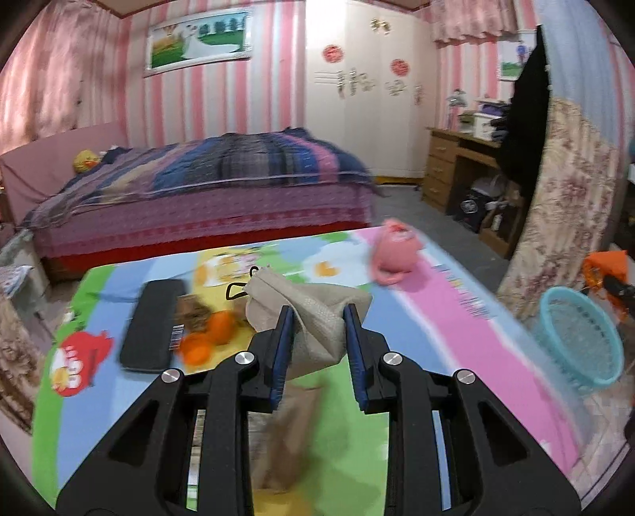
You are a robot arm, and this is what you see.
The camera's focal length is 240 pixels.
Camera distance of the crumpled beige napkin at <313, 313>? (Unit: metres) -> Roughly 0.1 m from the viewpoint.
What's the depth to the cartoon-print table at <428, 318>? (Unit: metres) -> The camera is 0.3 m from the cartoon-print table at <428, 318>.
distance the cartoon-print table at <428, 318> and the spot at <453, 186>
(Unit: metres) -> Around 1.9 m, point to point.
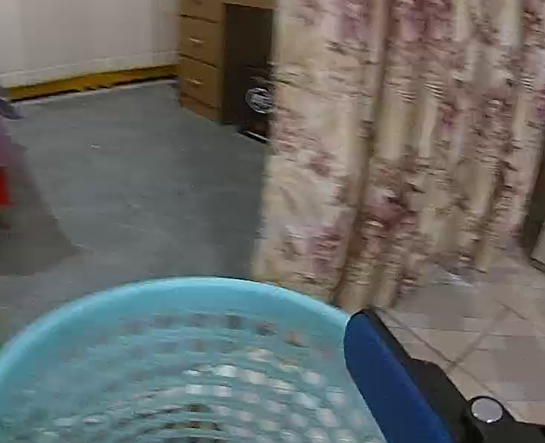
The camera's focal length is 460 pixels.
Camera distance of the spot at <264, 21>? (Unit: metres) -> Roughly 1.9 m from the viewpoint.
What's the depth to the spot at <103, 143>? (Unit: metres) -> The camera is 1.8 m from the spot at <103, 143>.
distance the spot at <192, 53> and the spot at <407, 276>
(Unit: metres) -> Around 1.5 m, point to point.
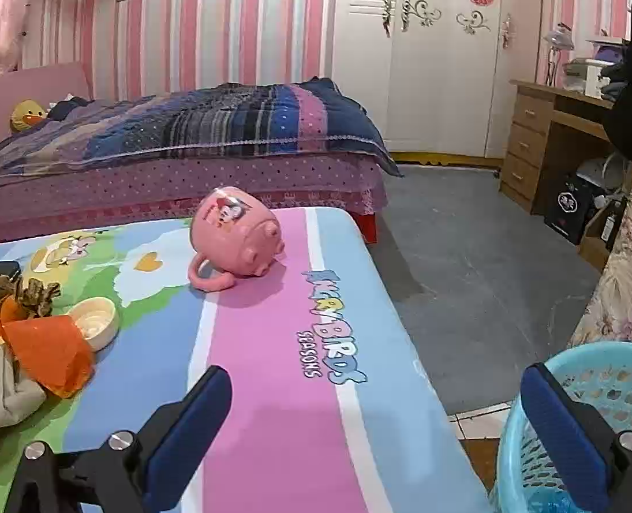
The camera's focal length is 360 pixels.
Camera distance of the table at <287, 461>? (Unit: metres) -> Roughly 0.2 m from the viewpoint.
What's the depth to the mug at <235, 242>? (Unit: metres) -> The camera is 0.3 m from the mug at <235, 242>.
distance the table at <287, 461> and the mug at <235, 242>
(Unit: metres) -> Around 0.2 m, point to point.
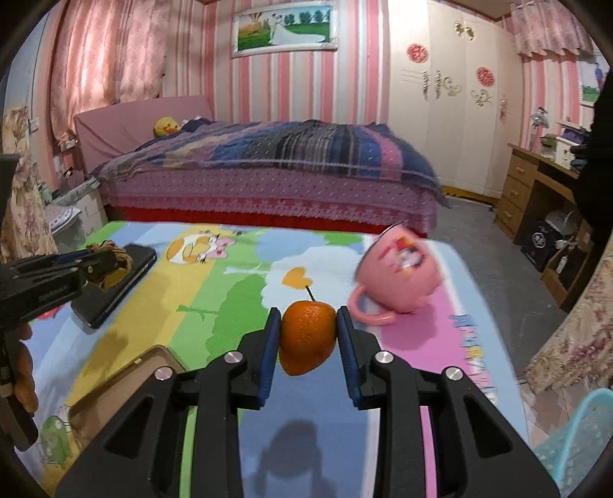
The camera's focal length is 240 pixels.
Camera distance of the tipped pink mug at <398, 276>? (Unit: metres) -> Roughly 0.2 m from the viewpoint.
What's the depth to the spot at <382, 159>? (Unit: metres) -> The camera is 0.9 m from the spot at <382, 159>.
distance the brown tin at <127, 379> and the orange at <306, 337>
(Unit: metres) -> Around 0.2 m, point to point.
